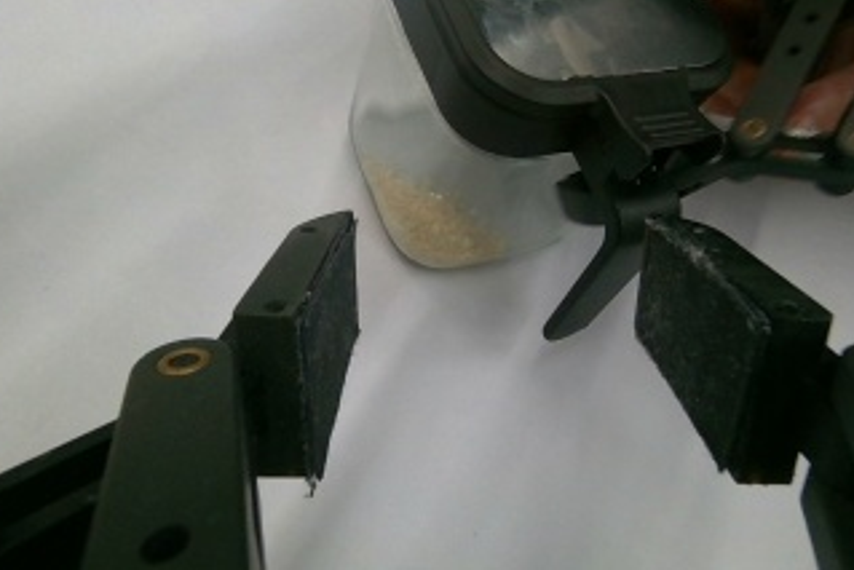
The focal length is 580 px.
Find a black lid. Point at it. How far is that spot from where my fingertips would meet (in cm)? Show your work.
Where the fingertips would meet: pixel (494, 282), depth ≈ 11.2 cm
Black lid: pixel (552, 14), depth ≈ 13.5 cm
Forward = object depth - fingertip depth = 13.5 - 11.2 = 2.3 cm
Right of the fingertips ≈ 1.6 cm
Down from the fingertips ≈ -6.1 cm
Distance = sqrt(forward^2 + right^2 + down^2) = sqrt(2.3^2 + 1.6^2 + (-6.1)^2) = 6.7 cm
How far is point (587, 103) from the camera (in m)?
0.127
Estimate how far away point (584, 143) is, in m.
0.134
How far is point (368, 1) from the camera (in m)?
0.239
